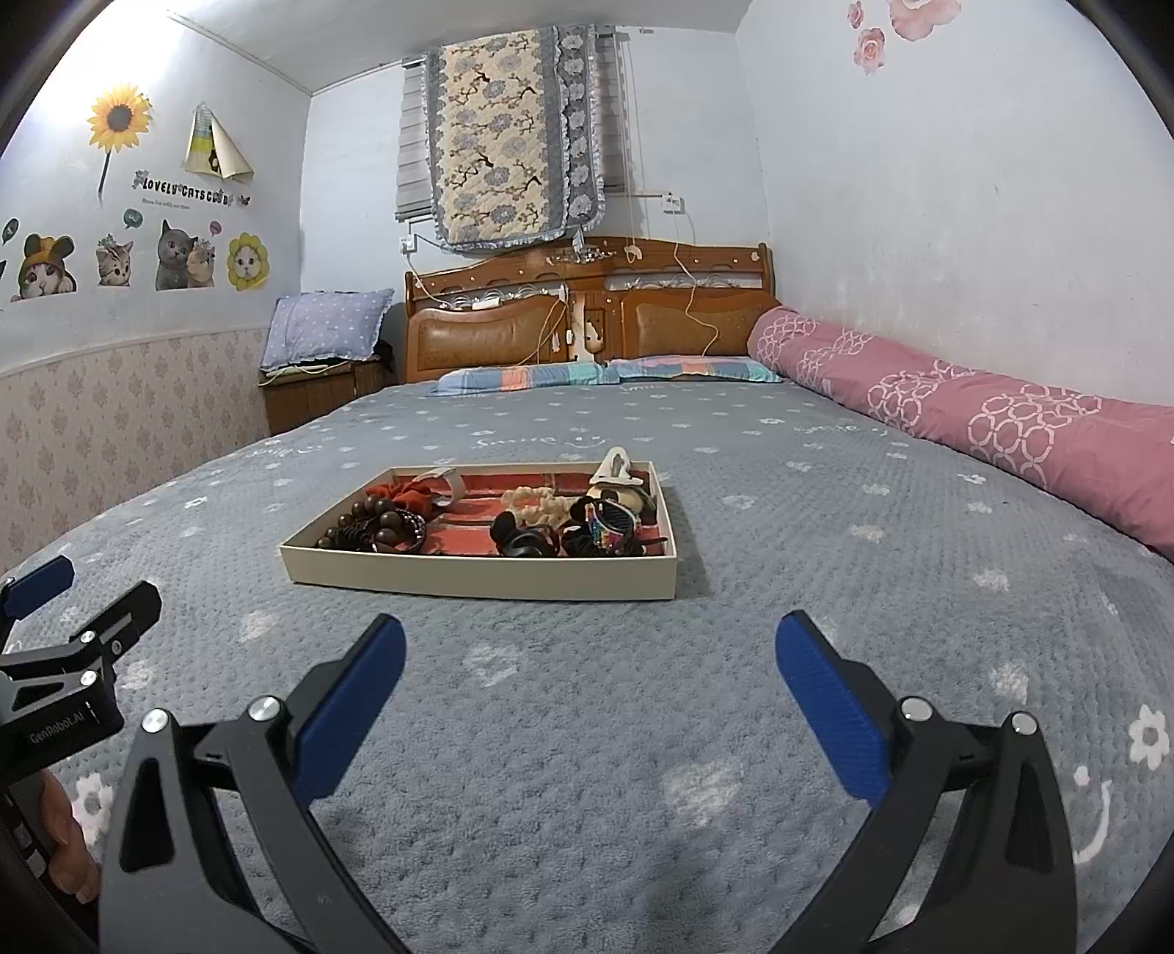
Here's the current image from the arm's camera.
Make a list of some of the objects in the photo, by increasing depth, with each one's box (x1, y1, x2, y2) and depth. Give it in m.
- beige storage box: [280, 462, 677, 602]; 0.305 m
- black hair tie: [490, 511, 561, 558]; 0.341 m
- beige scrunchie: [501, 487, 577, 529]; 0.414 m
- colorful striped pillow: [432, 361, 620, 396]; 1.593 m
- colorful striped pillow: [608, 355, 782, 383]; 1.624 m
- floral curtain: [425, 26, 604, 252]; 1.753 m
- lavender pillow: [261, 289, 393, 371]; 1.766 m
- brown wooden nightstand: [258, 360, 397, 435]; 1.799 m
- brown wooden headboard: [405, 236, 779, 382]; 1.949 m

